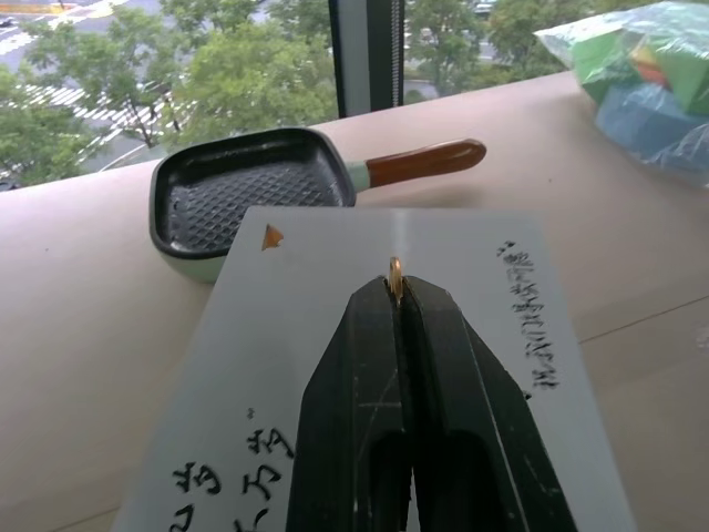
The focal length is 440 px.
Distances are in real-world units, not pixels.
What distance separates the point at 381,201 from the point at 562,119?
24.1 centimetres

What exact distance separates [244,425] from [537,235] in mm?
114

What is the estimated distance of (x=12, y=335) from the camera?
314 millimetres

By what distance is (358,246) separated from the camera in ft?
0.493

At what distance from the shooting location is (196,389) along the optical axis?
11.8 centimetres

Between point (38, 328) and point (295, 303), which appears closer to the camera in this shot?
point (295, 303)

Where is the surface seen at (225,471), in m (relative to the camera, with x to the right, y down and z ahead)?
(-0.030, 0.048, 0.101)

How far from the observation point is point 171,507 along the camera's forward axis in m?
0.099

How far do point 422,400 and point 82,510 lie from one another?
0.825 ft

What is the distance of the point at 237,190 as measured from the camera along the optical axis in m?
0.386

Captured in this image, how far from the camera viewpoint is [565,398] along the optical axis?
11.4 cm

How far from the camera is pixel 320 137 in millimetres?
389

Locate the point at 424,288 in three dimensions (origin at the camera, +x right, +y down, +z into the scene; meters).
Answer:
(0.014, 0.004, 0.088)

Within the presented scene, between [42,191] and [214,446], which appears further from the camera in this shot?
[42,191]

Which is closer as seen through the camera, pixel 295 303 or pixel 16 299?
pixel 295 303

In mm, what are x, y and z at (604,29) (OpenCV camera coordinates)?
(259, -249, 449)

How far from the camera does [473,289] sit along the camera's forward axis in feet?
0.458

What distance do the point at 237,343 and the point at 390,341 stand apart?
72mm

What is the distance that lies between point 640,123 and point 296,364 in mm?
441

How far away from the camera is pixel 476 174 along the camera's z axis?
16.04 inches

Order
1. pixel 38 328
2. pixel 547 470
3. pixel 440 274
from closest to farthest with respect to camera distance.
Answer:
pixel 547 470 → pixel 440 274 → pixel 38 328

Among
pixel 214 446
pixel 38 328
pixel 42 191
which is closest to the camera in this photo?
pixel 214 446

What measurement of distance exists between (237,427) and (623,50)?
51.0 cm
